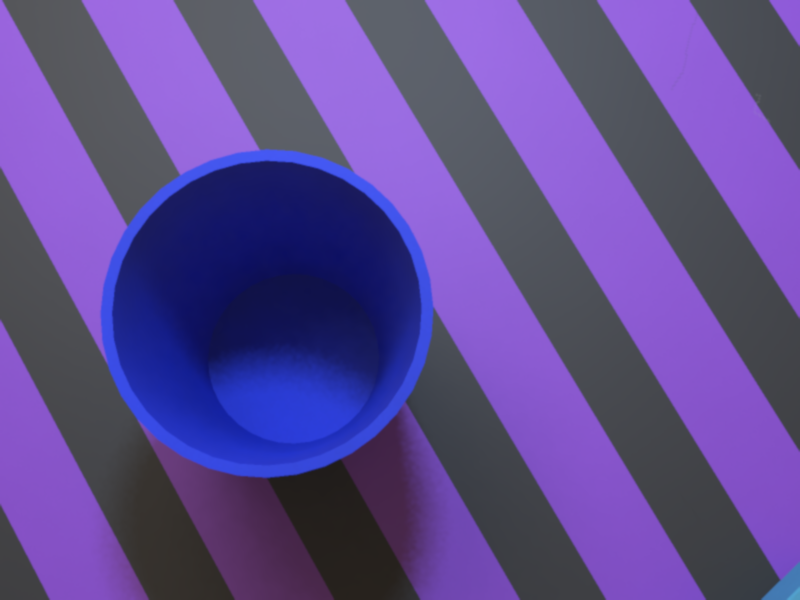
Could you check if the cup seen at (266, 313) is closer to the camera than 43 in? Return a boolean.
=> true
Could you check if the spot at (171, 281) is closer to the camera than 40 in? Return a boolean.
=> true
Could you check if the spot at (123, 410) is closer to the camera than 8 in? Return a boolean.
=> false
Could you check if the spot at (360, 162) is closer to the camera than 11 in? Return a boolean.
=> false
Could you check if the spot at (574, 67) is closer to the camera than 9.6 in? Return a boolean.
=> false
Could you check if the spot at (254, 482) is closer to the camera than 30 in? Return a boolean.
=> true
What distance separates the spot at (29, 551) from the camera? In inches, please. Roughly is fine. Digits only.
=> 18
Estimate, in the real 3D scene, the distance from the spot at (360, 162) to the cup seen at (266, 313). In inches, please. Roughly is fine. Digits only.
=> 2
